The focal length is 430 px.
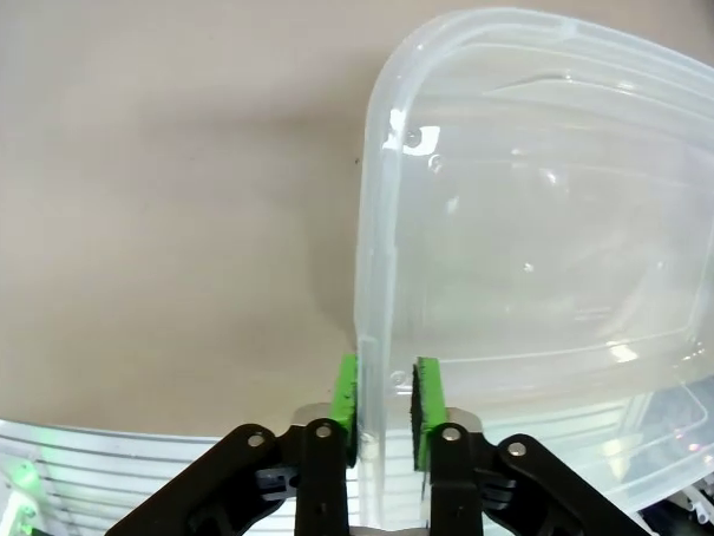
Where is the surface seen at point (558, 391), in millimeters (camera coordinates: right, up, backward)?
(129, -78, -245)

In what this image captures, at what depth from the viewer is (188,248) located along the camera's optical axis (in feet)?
0.631

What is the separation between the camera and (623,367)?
0.252 m

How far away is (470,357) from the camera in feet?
0.746

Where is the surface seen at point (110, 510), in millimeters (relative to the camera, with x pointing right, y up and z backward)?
(-313, -302, -413)

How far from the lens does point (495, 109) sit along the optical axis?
0.607ft

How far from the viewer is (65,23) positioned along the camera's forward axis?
0.146 metres

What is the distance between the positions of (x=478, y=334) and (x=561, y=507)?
0.147m

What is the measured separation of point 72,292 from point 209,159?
0.102 m

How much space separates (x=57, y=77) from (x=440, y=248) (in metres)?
0.207

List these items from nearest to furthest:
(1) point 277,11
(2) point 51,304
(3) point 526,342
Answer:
(1) point 277,11 < (2) point 51,304 < (3) point 526,342

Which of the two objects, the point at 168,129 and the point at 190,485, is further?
the point at 168,129

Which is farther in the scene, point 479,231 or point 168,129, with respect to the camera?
point 479,231

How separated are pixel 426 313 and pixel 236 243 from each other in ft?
0.327

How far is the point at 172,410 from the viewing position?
219 millimetres

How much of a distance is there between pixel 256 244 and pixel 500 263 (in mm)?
122

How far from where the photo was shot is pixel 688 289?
244 mm

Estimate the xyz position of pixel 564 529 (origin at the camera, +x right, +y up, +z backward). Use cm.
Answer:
(4.8, -6.0, -7.8)

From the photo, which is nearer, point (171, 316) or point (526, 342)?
point (171, 316)

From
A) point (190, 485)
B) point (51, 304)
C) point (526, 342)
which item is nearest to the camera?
point (190, 485)

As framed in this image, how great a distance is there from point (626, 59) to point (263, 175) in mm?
207

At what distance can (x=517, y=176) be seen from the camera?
19.7 centimetres

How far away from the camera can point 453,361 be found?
227mm
